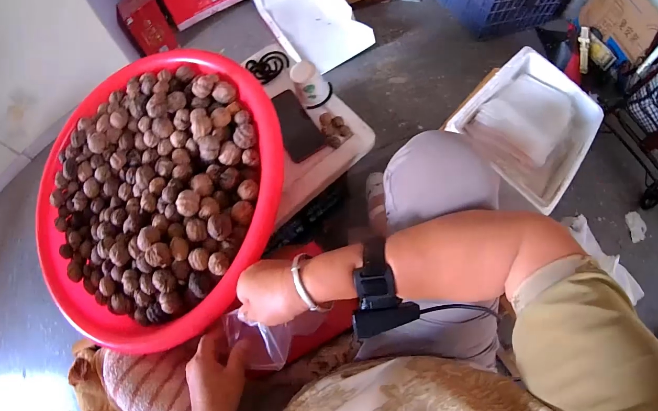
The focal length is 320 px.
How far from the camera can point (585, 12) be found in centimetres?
90.6

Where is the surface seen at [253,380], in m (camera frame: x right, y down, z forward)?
(-0.142, 0.310, 0.505)

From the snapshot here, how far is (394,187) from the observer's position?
36.3 centimetres

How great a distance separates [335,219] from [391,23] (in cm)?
79.6

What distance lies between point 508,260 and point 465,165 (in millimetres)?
115

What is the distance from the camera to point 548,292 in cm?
19.5

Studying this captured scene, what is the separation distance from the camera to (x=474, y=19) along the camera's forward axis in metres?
0.956

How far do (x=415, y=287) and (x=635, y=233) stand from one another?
3.610 feet

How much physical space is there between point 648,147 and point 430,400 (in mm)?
1134

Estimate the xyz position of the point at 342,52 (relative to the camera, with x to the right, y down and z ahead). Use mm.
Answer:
(35, -514, 1001)

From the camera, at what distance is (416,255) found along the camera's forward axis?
278 mm

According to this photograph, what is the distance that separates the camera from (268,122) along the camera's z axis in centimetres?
45.0

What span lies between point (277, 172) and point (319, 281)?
18.4cm

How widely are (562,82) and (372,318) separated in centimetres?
64.4

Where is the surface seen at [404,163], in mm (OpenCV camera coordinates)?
(85, -47, 353)

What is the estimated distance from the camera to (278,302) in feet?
1.006

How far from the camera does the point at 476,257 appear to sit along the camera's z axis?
263mm

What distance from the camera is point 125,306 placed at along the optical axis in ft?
1.369
